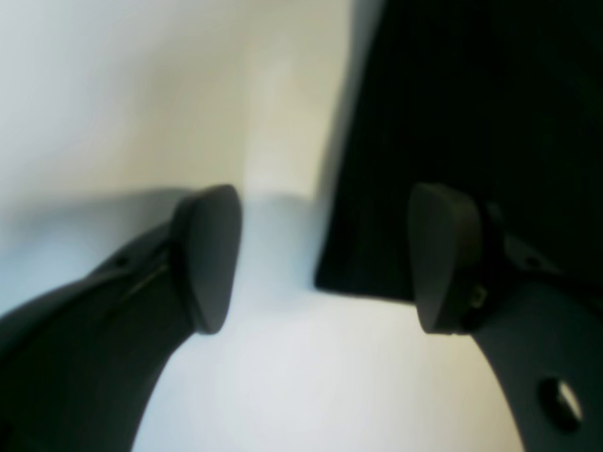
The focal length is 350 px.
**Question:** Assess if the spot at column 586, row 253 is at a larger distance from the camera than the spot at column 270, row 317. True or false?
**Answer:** True

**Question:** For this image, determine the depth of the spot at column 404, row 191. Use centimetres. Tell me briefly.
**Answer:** 14.5 cm or so.

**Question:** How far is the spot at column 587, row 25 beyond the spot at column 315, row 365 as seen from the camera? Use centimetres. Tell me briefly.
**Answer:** Just about 6.3 cm.

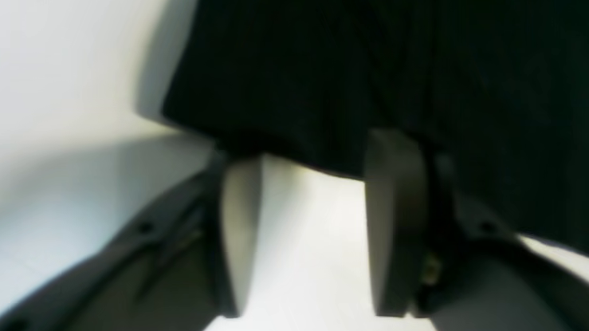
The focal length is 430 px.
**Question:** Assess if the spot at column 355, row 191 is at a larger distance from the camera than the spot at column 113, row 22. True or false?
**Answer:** True

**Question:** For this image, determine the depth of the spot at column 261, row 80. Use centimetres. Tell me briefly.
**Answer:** 12.5 cm or so.

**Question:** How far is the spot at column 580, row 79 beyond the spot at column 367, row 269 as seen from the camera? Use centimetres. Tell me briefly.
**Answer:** Just about 5.4 cm.

